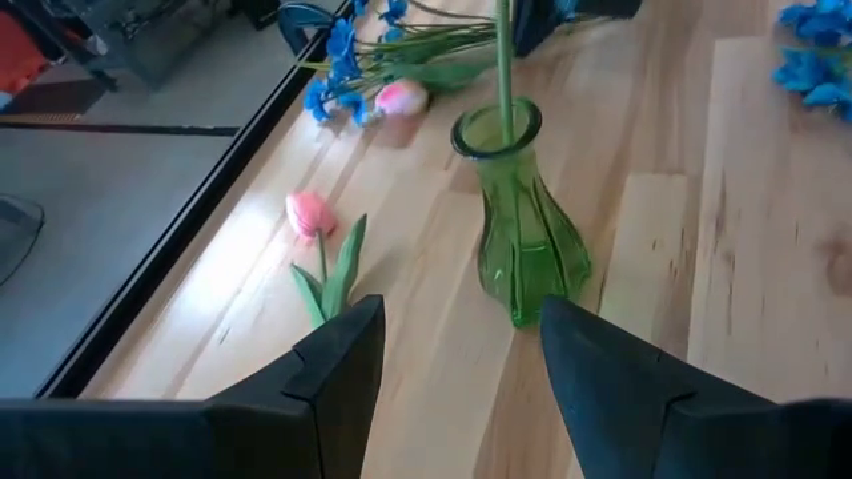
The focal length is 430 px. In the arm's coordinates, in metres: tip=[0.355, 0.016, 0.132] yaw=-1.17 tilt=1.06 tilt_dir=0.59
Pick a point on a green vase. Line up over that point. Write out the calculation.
Green vase: at (534, 254)
Where the gripper would land: (543, 452)
Gap right in the picture ≈ 0.016 m, ignoring height (the point only appears left of the landing spot because of the viewpoint)
Gap up in the picture ≈ 0.081 m
Picture right, in the arm's axes = (cos(yaw), sin(yaw)) = (cos(-1.17), sin(-1.17)) = (0.390, -0.921)
Picture up, in the arm's axes = (-sin(yaw), cos(yaw)) = (0.921, 0.390)
Move = gap right × picture right + gap up × picture up = 0.016 × (0.390, -0.921) + 0.081 × (0.921, 0.390) = (0.081, 0.017) m
Goal = tip + move = (0.355, 0.016) + (0.081, 0.017) = (0.436, 0.033) m
Length of the move = √(0.081² + 0.017²) = 0.083 m
Lined up before the move (within 0.02 m)? 0.083 ≥ 0.02, so no
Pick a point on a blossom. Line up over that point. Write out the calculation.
Blossom: at (312, 218)
Where the gripper would land: (543, 452)
Gap right in the picture ≈ -0.146 m
Gap up in the picture ≈ 0.174 m
Picture right, in the arm's axes = (cos(yaw), sin(yaw)) = (cos(-1.17), sin(-1.17)) = (0.390, -0.921)
Picture up, in the arm's axes = (-sin(yaw), cos(yaw)) = (0.921, 0.390)
Move = gap right × picture right + gap up × picture up = -0.146 × (0.390, -0.921) + 0.174 × (0.921, 0.390) = (0.103, 0.202) m
Goal = tip + move = (0.355, 0.016) + (0.103, 0.202) = (0.458, 0.218) m
Length of the move = √(0.103² + 0.202²) = 0.227 m
Lined up before the move (within 0.02 m)? 0.227 ≥ 0.02, so no
